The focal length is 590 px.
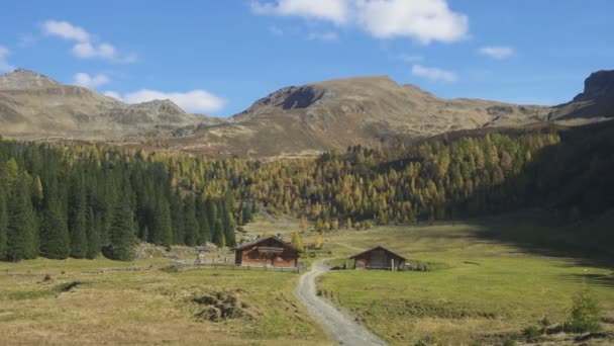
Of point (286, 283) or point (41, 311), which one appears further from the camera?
point (286, 283)

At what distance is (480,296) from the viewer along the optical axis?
216ft

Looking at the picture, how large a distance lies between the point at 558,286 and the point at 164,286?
50.1 meters

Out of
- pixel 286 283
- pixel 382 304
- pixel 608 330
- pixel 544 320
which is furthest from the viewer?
pixel 286 283

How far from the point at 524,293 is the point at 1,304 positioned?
186 feet

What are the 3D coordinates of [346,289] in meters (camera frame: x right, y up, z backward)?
(4.90, -14.33, -72.88)

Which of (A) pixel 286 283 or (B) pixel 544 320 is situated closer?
(B) pixel 544 320

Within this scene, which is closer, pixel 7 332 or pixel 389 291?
pixel 7 332

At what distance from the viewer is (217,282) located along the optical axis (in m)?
74.4

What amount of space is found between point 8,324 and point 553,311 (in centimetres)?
4919

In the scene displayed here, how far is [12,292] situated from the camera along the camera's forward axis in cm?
6619

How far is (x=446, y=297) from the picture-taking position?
6444 centimetres

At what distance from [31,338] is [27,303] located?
20.2 metres

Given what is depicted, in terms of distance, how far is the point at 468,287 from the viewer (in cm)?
7431

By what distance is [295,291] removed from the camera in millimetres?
71938

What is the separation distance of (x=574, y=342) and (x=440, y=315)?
2041cm

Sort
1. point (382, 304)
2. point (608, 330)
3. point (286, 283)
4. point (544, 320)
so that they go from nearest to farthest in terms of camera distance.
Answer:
1. point (608, 330)
2. point (544, 320)
3. point (382, 304)
4. point (286, 283)

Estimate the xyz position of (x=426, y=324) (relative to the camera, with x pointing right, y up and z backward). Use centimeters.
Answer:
(1063, -1341, -5269)

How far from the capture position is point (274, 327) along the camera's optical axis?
49531mm

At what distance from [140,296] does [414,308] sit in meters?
28.8

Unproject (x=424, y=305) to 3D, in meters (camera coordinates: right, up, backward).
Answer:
(11.93, -13.36, -60.16)

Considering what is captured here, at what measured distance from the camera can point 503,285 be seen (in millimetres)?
77250

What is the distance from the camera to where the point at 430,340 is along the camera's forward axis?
1805 inches
